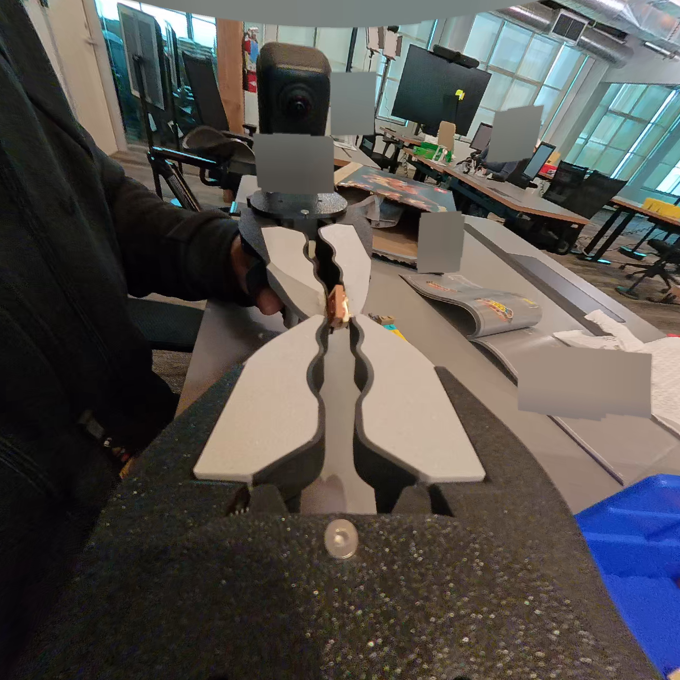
**Question:** Not the pixel distance, the real one: how far is pixel 138,333 from the open instruction booklet seen at 480,308?
**Answer:** The direct distance between pixel 138,333 and the open instruction booklet seen at 480,308 works out to 0.366 meters.

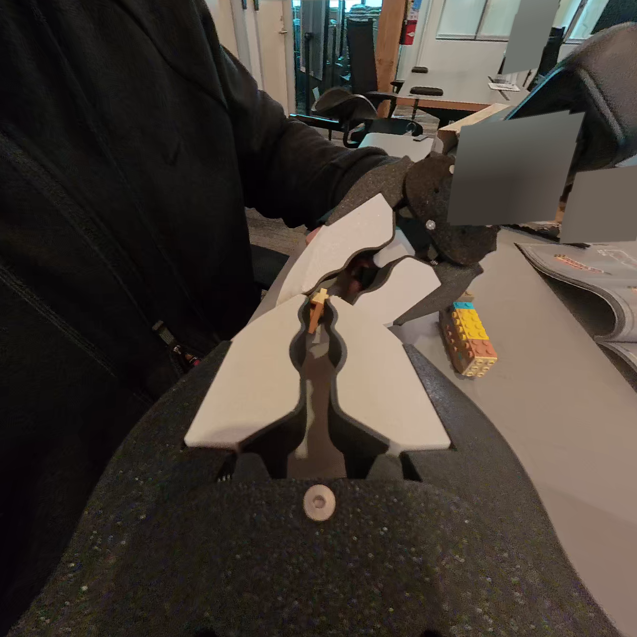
**Question:** Not the pixel distance, the real one: how far is the grey table seen at 551,396 from the open instruction booklet seen at 586,275?
**Answer:** The direct distance between the grey table seen at 551,396 and the open instruction booklet seen at 586,275 works out to 0.159 meters.

